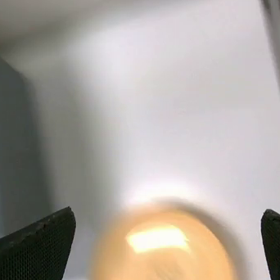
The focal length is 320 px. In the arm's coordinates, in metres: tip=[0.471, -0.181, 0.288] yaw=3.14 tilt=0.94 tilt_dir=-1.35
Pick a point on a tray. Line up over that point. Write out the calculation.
Tray: pixel (9, 143)
Spot straight below the gripper: (240, 196)
Gap right in the image ≈ -0.286 m
Gap up in the image ≈ 0.069 m
Image right, in the arm's axes = (cos(yaw), sin(yaw)) = (cos(3.14), sin(3.14)) = (-1.000, 0.002)
Image up, in the arm's axes = (-sin(yaw), cos(yaw)) = (-0.002, -1.000)
Move = gap right × image right + gap up × image up = -0.286 × (-1.000, 0.002) + 0.069 × (-0.002, -1.000) = (0.286, -0.070) m
Target = tip + move = (0.471, -0.181) + (0.286, -0.070) = (0.757, -0.251) m
Distance to move = √(0.286² + (-0.070)²) = 0.294 m
Lined up already (within 0.02 m)? 0.294 ≥ 0.02, so no
